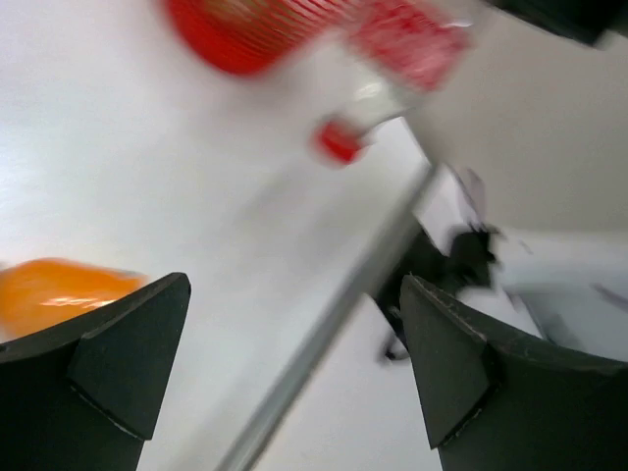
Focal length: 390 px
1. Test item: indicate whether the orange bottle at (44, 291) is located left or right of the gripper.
left
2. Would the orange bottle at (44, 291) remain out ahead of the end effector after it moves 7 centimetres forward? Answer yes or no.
No.
